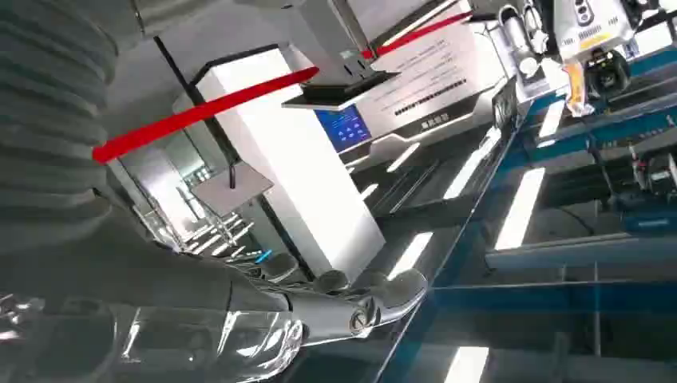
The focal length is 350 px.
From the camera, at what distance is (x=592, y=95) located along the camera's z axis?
1878 mm

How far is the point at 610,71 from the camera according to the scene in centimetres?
178.7

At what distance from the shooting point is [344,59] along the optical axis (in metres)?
1.434

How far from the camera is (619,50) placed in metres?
1.734

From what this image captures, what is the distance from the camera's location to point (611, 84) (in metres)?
1.810

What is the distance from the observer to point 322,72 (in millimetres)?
1461
